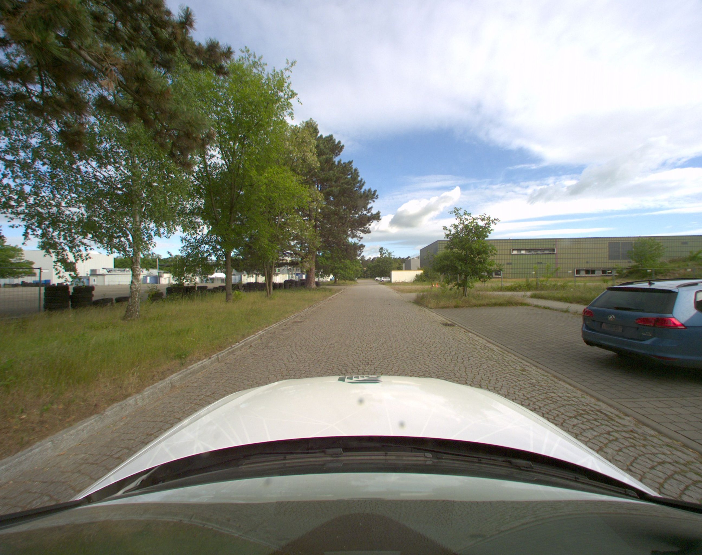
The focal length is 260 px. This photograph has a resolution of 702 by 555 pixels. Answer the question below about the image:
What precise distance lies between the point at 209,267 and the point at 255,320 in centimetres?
725

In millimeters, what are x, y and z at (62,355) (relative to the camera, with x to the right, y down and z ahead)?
(-4234, 1138, 3790)

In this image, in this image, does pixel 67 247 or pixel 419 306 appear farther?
pixel 419 306

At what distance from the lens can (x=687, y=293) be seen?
3944 millimetres

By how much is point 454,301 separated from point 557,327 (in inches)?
234

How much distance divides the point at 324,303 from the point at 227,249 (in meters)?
7.39

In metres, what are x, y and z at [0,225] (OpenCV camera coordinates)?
(-8.82, -1.23, 6.53)

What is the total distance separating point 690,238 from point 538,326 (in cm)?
9303

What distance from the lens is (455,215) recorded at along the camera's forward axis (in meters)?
15.7

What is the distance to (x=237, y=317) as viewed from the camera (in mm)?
8590

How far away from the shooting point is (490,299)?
1523 cm

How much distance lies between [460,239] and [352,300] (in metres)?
7.96

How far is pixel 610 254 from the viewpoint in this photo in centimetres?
6383

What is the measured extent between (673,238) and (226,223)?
319 ft

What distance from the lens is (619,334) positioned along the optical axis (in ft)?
14.3

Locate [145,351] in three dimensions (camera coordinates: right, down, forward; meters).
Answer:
(-3.63, 1.28, 4.54)

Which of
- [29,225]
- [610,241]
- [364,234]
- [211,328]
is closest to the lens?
[211,328]

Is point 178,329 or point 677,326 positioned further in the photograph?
point 178,329

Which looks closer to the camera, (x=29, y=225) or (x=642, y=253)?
(x=29, y=225)

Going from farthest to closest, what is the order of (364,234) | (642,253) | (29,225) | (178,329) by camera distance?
(642,253)
(364,234)
(29,225)
(178,329)

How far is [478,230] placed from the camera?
14947 millimetres

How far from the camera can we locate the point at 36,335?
6.23 metres

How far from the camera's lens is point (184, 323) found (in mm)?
7121
